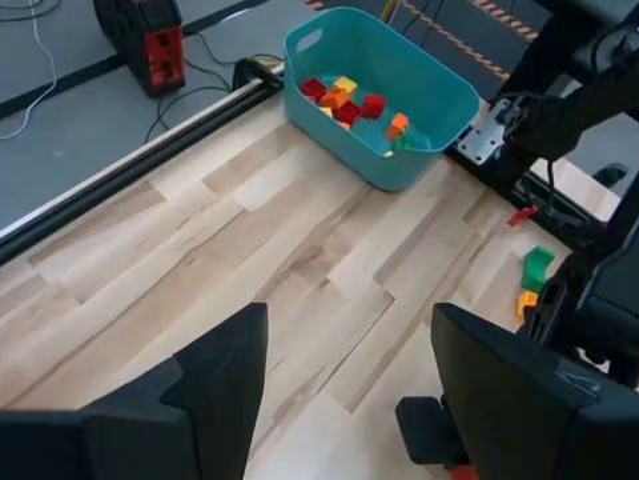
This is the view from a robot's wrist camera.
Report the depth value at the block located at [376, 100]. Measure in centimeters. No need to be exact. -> Maybe 71 centimeters.
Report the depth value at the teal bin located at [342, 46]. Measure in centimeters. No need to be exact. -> Maybe 70 centimeters.
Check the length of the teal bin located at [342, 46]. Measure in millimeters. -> Approximately 293 millimeters.
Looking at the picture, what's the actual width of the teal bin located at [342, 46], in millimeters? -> Something like 208 millimeters.
